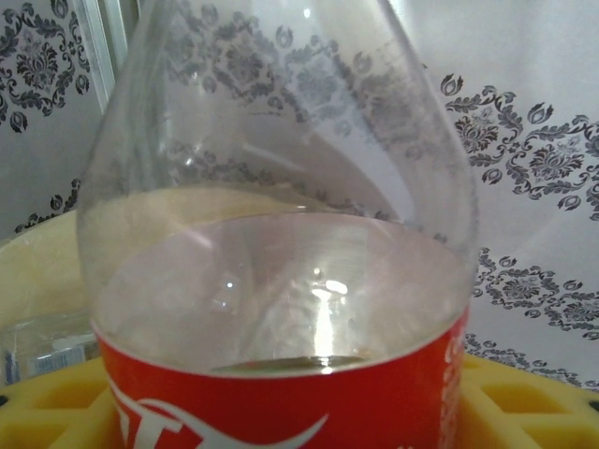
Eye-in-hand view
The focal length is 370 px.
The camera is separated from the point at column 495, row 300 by 37.5cm.
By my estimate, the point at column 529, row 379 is 7.1cm from the camera.
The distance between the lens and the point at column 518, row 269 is 33.6cm.
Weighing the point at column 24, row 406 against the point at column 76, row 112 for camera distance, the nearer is the point at column 24, row 406.
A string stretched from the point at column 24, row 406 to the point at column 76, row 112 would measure 28.8cm.
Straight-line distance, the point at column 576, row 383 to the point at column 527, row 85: 37.9cm.
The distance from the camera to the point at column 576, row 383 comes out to 42.4cm.
